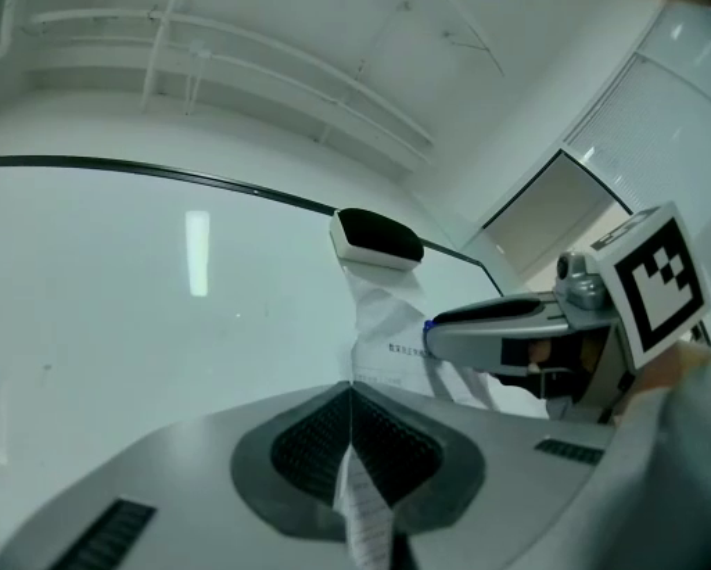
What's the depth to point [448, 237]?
90.1 centimetres
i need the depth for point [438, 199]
190.5 centimetres
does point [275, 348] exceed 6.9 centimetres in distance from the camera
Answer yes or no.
Yes
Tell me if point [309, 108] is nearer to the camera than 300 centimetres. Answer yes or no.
Yes
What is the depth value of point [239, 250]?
13.9 centimetres
